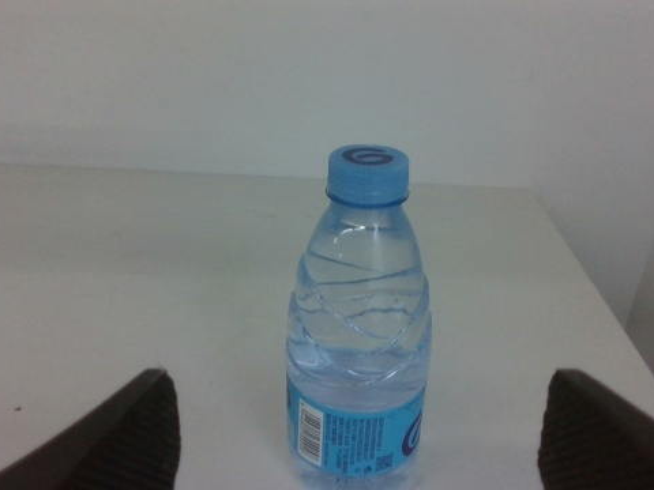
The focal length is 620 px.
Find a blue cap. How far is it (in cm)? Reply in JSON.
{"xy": [367, 178], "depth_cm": 22.4}
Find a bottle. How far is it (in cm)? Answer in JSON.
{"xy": [361, 319], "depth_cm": 23.9}
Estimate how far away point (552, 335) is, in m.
0.414
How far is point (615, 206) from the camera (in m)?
0.656
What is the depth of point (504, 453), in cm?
31.4
